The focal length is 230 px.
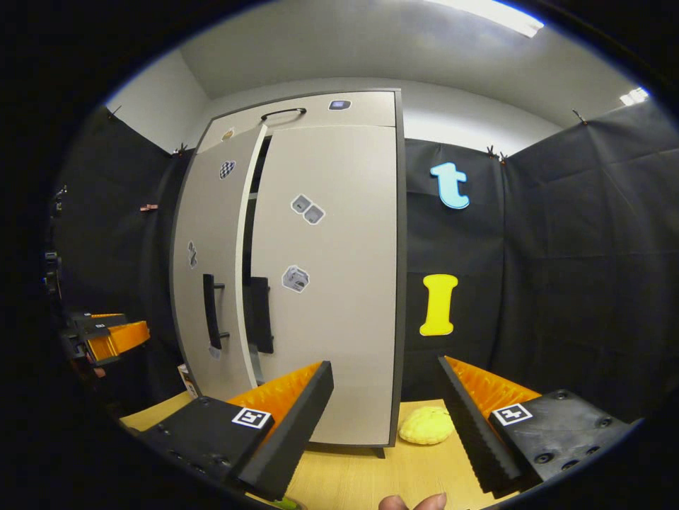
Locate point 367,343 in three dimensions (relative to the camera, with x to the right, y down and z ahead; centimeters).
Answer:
(4.2, 16.7, 34.9)

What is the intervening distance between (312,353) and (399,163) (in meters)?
0.41

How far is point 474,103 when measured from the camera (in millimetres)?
1278

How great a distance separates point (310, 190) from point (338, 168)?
67 mm

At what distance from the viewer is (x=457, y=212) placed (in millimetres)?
990

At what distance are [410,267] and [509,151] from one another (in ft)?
4.23

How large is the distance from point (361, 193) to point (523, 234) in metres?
0.98

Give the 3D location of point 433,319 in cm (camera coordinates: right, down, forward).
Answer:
(43.0, 34.7, 95.0)

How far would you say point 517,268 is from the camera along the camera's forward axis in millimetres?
866

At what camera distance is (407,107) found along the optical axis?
1.24 metres

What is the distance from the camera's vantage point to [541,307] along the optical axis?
0.66m

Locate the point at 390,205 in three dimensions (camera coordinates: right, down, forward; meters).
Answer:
(0.083, -0.096, 0.366)

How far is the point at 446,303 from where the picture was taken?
3.134 feet

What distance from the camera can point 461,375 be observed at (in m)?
0.10

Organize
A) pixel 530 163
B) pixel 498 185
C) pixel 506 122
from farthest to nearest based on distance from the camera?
pixel 506 122 > pixel 498 185 > pixel 530 163

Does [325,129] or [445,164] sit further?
[445,164]

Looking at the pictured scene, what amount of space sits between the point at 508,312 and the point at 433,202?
751 mm

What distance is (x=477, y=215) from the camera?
993mm

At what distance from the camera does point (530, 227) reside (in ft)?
2.59

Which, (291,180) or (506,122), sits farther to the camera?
(506,122)

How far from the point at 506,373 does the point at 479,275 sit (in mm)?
628

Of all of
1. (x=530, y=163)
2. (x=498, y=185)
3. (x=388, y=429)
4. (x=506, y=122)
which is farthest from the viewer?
(x=506, y=122)

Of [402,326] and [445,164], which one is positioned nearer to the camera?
[402,326]
